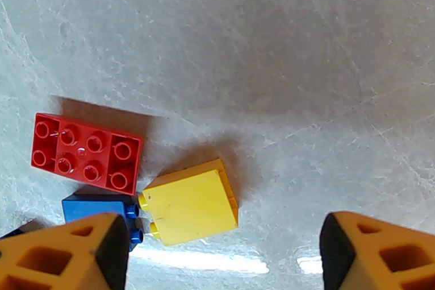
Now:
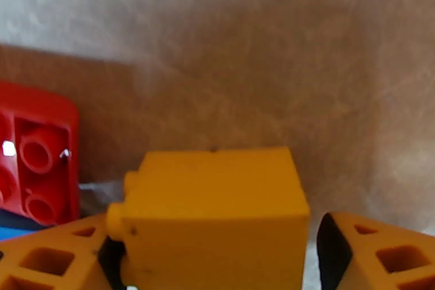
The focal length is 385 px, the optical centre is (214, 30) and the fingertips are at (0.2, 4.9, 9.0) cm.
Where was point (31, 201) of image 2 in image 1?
[115, 175]
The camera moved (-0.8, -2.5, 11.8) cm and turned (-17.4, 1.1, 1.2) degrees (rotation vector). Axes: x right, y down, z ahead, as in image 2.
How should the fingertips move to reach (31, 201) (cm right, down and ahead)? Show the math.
Same point in image 1: (115, 175)
Lens distortion: small
Without the rotation = (115, 175) rotated by (17.4, -1.1, -1.2) degrees = (115, 54)
Shift in y = 54 - 201 = -147 px
Pixels from centre = 54 - 30 = 24 px
Depth = (focal length · move down - pixels from centre · move ahead) / shift = (385 · (-2.5) - 24 · 11.8) / (-147) = (-962.5 - 283.2) / (-147) = -1245.7 / (-147) = 8.5 cm
Right of the camera ≈ -4.9 cm
Down from the camera ≈ 4.5 cm
From the fingertips = (right, down, depth) - fingertips = (-4.9, 4.5, 8.5) - (0.2, 4.9, 9.0) = (-5.1, -0.4, -0.5) cm
Between the fingers? no
